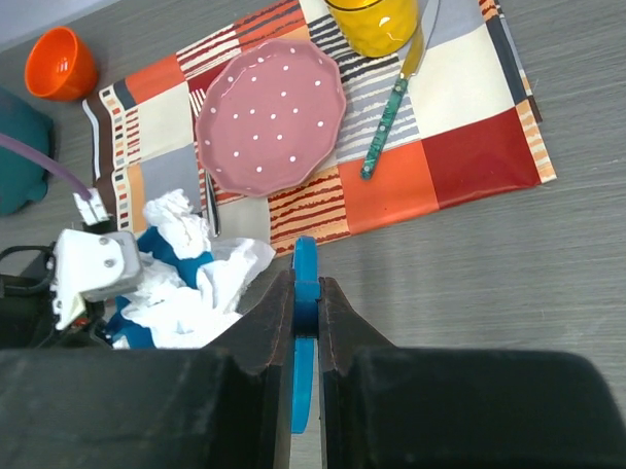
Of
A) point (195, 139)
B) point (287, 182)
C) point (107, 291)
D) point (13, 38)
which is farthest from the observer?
point (13, 38)

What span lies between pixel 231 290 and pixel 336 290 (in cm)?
23.9

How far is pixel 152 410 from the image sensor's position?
3.1cm

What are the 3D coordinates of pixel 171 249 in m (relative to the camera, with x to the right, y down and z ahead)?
(-0.123, 0.013, 0.351)

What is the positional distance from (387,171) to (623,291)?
9.04 inches

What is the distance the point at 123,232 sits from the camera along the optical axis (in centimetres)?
29.5

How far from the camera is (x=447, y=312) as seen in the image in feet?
1.233

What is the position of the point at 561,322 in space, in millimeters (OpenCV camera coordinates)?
(212, 75, 339)

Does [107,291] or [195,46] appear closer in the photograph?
[107,291]

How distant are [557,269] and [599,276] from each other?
31 mm

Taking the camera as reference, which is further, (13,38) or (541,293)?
(13,38)

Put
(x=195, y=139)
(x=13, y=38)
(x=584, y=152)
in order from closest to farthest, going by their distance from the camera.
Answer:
(x=584, y=152)
(x=195, y=139)
(x=13, y=38)

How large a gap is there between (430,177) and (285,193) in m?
0.162

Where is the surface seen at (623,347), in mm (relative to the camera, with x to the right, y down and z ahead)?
(250, 91, 320)

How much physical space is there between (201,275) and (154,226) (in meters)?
0.068

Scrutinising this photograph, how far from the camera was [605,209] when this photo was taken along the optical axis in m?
0.342

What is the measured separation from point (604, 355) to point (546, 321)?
48 millimetres

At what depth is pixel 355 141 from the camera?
1.437 ft

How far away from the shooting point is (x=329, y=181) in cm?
44.0

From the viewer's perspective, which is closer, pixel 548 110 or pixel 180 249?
pixel 180 249

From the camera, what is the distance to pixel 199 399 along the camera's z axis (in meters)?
0.039

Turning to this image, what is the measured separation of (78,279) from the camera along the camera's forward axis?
0.268 metres

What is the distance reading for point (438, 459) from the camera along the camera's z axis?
2.9cm
